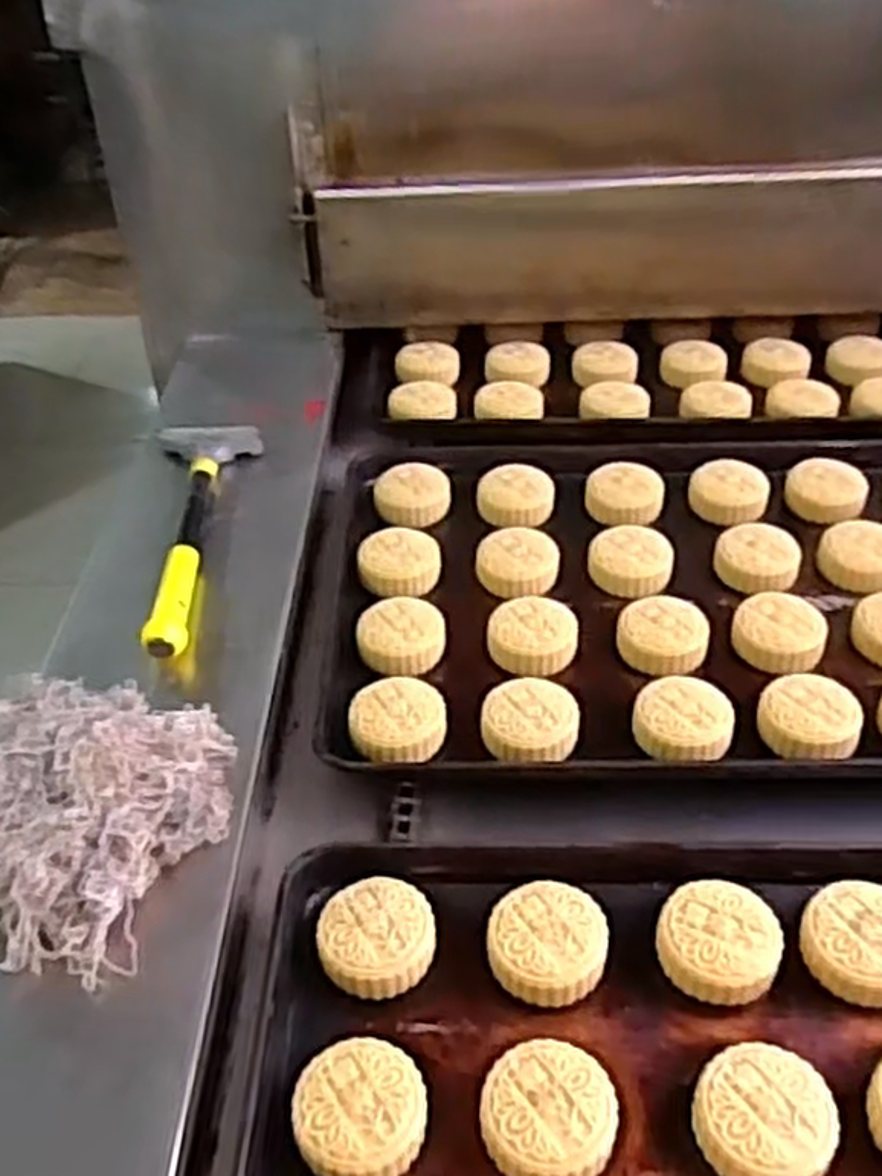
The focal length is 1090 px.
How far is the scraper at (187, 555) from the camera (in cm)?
92.5
